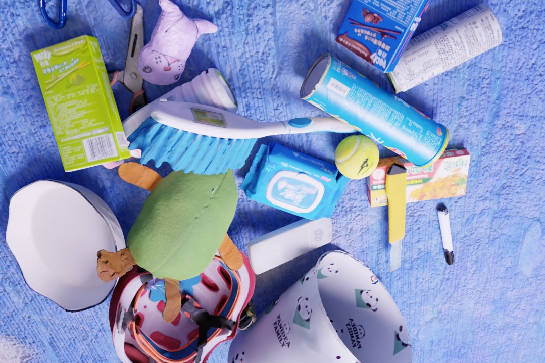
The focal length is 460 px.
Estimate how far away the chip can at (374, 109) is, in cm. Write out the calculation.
Opposite edges: (308, 71), (441, 154)
Physical span parallel to the image plane ≈ 21.9 cm
Apparent span = sqrt((441 - 308)^2 + (154 - 71)^2) = 157 px
Depth = focal length * physical span / apparent span = 460 * 21.9 / 157 = 64.2 cm
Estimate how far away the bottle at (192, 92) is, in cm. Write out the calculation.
Opposite edges: (103, 165), (236, 103)
Physical span parallel to the image plane ≈ 19.7 cm
Apparent span = sqrt((236 - 103)^2 + (165 - 103)^2) = 147 px
Depth = focal length * physical span / apparent span = 460 * 19.7 / 147 = 61.6 cm
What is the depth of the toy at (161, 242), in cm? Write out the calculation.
Opposite edges: (171, 172), (171, 322)
Physical span parallel to the image plane ≈ 20.8 cm
Apparent span = 322 - 172 = 150 px
Depth = focal length * physical span / apparent span = 460 * 20.8 / 150 = 63.8 cm
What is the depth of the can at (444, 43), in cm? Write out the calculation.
Opposite edges: (386, 75), (497, 20)
Physical span parallel to the image plane ≈ 16.2 cm
Apparent span = sqrt((497 - 386)^2 + (75 - 20)^2) = 124 px
Depth = focal length * physical span / apparent span = 460 * 16.2 / 124 = 60.1 cm
